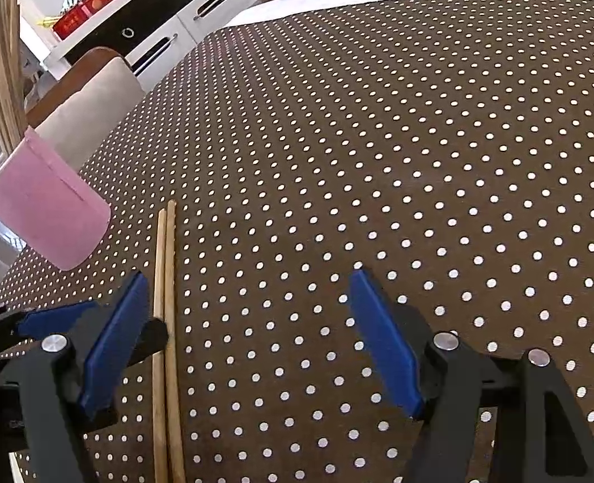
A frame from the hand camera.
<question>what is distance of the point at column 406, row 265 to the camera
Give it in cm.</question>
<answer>Its depth is about 15.2 centimetres.</answer>
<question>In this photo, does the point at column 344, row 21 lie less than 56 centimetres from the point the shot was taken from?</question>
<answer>Yep</answer>
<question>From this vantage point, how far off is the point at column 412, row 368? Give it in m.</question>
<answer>I'd estimate 0.078 metres.</answer>
